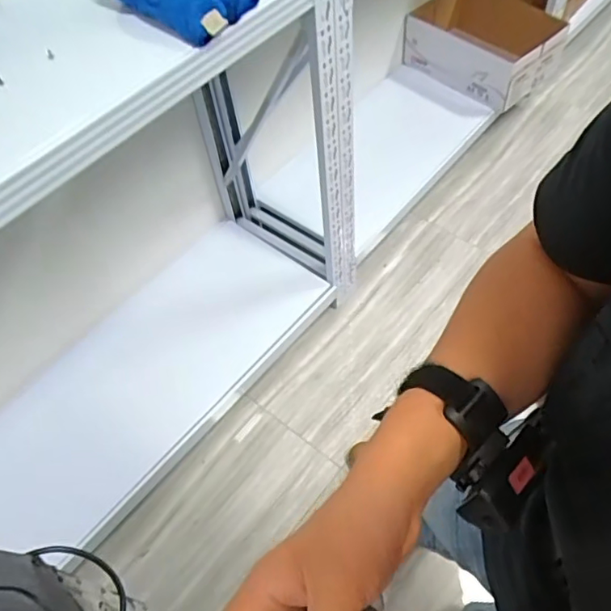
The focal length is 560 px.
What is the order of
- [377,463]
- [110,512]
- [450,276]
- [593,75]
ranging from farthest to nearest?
[593,75], [450,276], [110,512], [377,463]

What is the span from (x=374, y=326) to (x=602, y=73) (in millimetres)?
1370

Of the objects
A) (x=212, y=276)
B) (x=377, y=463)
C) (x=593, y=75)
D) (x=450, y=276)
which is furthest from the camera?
(x=593, y=75)

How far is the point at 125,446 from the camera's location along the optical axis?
133.9 cm

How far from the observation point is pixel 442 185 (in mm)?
1761

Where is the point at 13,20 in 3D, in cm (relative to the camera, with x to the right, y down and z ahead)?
(-42.8, -41.8, 84.2)

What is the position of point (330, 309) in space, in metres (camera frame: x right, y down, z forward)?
(0.068, 0.011, 1.524)

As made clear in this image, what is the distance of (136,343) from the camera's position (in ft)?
4.501

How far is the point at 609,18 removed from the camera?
2.198 meters

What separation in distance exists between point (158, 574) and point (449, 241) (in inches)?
46.33

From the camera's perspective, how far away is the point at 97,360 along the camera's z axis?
1.343 meters

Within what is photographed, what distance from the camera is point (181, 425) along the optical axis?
1389 mm

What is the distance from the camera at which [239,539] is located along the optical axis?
1264 mm

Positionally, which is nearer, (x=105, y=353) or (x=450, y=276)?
(x=105, y=353)

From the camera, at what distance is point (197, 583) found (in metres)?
1.211

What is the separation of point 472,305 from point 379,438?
0.117 metres

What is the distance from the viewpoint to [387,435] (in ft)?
1.000

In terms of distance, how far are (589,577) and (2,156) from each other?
0.872 meters

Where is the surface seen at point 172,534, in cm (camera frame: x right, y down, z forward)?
(-30.2, 52.3, 127.2)

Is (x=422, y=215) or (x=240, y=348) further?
(x=422, y=215)

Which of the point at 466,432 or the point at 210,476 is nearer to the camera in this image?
the point at 466,432

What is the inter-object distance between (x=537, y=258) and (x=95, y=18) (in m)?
0.781

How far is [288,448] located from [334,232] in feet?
1.757
